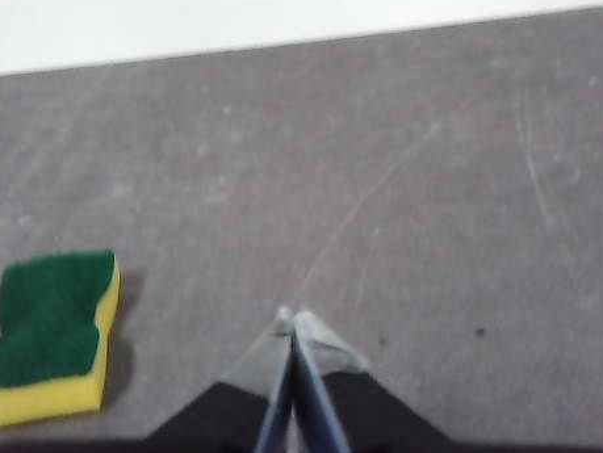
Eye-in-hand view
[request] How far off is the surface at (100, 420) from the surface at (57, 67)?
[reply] 59.0 cm
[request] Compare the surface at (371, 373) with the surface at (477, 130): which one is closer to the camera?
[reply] the surface at (371, 373)
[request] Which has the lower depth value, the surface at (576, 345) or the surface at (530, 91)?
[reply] the surface at (576, 345)
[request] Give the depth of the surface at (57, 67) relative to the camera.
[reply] 75.9 cm
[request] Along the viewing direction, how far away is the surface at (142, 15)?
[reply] 72.2 cm
